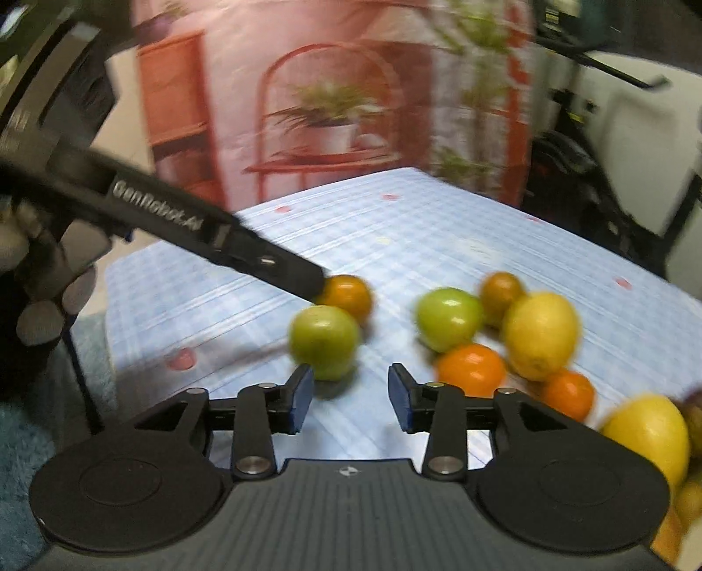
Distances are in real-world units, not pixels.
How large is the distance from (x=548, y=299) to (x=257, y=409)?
6.95 inches

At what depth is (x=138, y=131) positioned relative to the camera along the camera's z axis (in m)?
0.69

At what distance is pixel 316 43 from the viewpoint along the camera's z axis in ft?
2.20

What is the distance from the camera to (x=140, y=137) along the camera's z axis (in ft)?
2.29

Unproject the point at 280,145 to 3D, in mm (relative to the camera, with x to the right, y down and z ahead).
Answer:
(-183, -397, 817)

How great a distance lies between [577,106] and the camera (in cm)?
75.9

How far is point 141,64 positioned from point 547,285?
99.2 cm

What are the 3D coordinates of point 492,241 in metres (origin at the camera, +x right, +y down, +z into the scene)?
(0.165, -0.059, 0.350)

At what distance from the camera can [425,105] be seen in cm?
82.3

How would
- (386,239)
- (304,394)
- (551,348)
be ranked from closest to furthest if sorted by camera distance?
(304,394) → (551,348) → (386,239)

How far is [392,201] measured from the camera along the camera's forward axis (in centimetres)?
45.8

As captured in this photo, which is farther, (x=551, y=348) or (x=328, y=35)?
(x=328, y=35)

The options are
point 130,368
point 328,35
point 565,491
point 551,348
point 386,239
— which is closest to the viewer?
point 565,491

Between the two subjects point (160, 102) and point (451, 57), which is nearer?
point (160, 102)

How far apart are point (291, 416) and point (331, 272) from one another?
0.22 m

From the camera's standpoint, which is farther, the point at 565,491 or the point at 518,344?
the point at 518,344

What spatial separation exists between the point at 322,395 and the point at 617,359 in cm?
22.6

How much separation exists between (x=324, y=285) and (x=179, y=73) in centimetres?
84.3

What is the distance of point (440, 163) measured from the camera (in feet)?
3.07

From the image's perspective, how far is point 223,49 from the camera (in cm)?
62.5

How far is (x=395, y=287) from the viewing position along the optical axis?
28.1cm

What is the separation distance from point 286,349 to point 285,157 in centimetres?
75.0

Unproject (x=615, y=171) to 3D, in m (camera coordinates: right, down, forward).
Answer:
(1.017, -0.458, 0.877)
